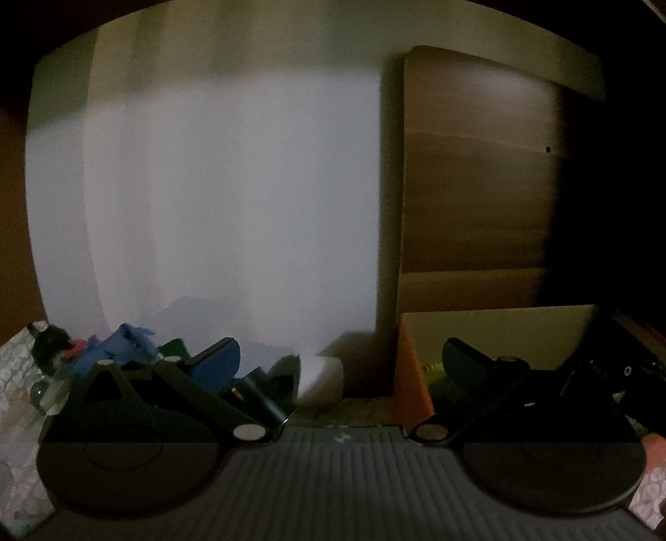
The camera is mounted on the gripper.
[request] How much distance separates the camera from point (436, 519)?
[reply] 3.7 cm
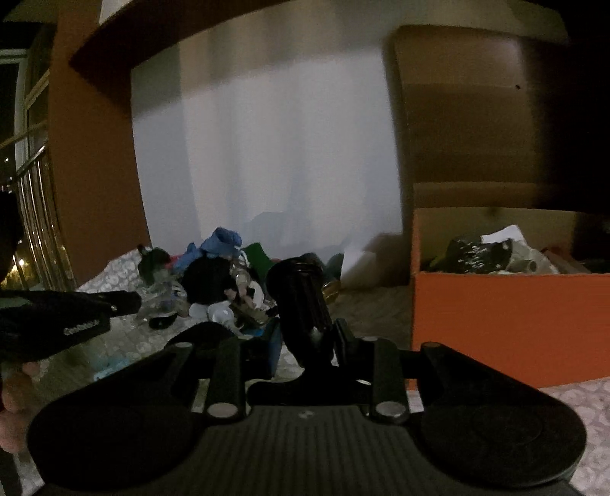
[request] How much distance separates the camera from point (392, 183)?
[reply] 37.7 cm
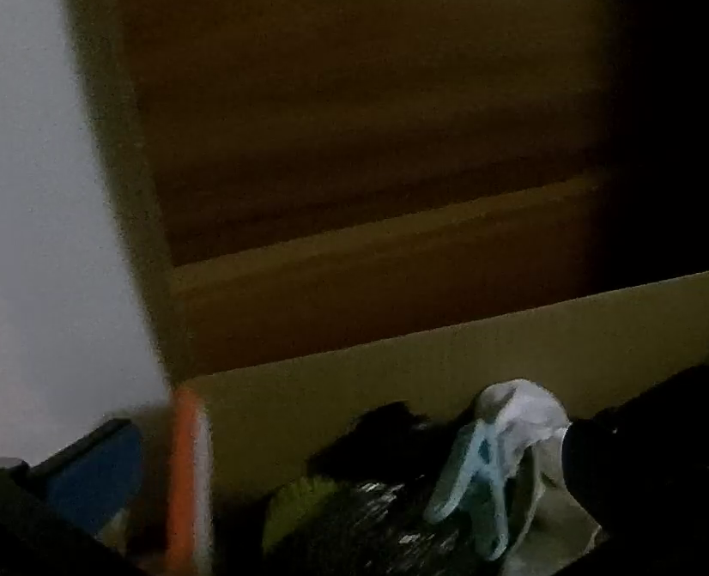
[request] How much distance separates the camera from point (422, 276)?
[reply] 25.7 cm
